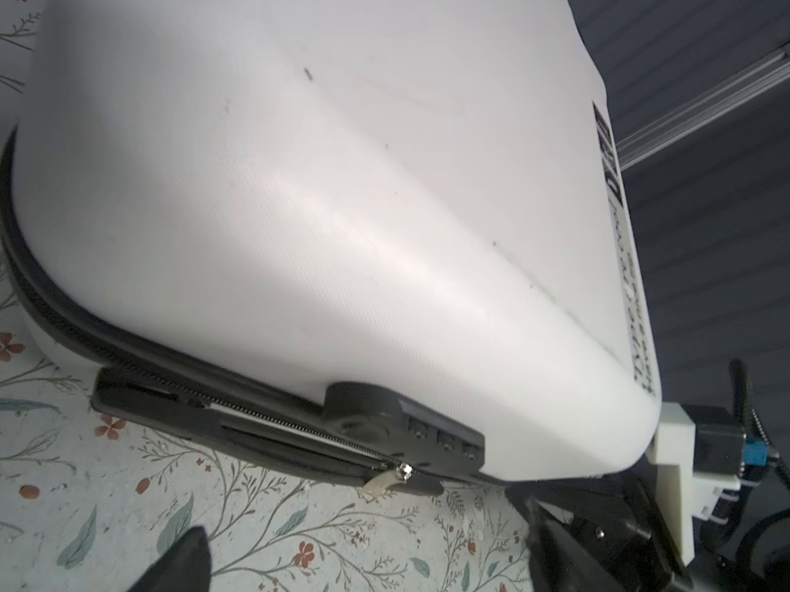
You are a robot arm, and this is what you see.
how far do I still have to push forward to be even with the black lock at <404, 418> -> 5.3 cm
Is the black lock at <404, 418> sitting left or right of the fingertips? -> right
